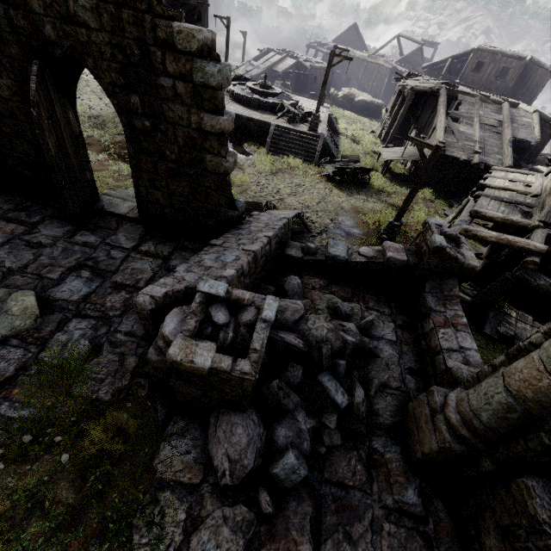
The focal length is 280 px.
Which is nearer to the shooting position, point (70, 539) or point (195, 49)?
point (70, 539)

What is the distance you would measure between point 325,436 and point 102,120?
2283 centimetres

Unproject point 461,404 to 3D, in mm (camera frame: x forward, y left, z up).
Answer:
(4453, -3013, -2080)

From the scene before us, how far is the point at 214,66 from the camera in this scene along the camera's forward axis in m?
5.68

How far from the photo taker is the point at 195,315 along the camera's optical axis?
4.32 meters

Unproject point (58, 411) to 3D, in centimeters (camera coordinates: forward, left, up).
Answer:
(457, 359, -226)

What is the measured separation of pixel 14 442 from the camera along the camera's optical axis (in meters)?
4.29

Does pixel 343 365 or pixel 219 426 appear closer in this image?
pixel 219 426

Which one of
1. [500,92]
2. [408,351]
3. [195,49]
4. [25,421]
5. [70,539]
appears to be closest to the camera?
[70,539]

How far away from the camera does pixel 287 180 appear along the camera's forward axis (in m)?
17.3

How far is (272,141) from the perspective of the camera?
2006 centimetres

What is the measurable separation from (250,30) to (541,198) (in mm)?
84140

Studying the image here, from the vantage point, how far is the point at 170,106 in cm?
639

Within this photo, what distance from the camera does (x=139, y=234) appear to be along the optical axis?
834 centimetres

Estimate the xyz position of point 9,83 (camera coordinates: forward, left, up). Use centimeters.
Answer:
(668, 646, 467)

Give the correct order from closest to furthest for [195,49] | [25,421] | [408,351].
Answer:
[25,421]
[195,49]
[408,351]

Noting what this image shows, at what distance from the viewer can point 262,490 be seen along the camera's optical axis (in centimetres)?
419

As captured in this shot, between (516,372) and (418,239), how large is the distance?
202 inches

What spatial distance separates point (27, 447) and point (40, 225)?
6.06m

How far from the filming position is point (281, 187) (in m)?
16.4

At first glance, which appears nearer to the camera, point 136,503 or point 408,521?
point 136,503

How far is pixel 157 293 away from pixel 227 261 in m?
1.70

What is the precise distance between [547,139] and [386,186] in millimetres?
14278
